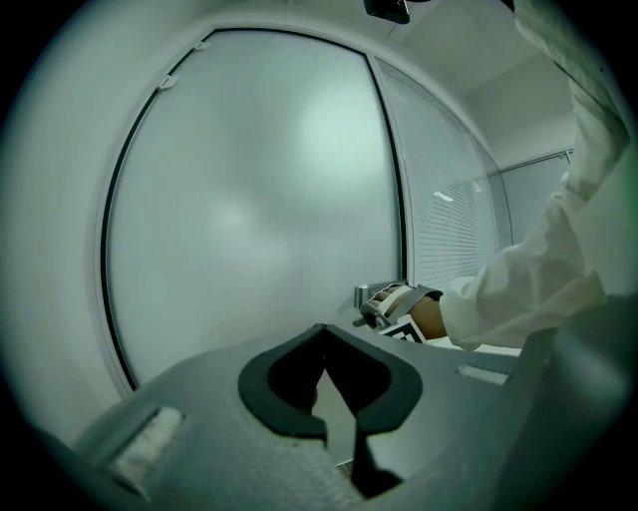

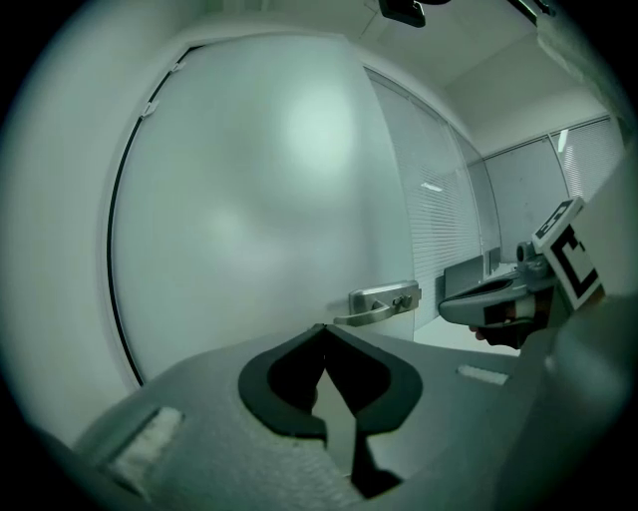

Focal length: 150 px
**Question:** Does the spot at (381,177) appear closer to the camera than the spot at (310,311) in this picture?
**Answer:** no

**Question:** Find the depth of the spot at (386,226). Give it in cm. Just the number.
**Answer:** 51.4

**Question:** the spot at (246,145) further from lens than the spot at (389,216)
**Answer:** no

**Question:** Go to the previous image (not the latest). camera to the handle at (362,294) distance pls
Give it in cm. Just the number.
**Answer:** 37.5

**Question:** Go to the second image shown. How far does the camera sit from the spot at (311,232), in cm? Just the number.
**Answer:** 42.5

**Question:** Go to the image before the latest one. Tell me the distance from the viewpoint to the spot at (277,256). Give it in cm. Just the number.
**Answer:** 33.0

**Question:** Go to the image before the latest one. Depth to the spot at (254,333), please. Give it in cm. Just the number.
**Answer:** 30.8

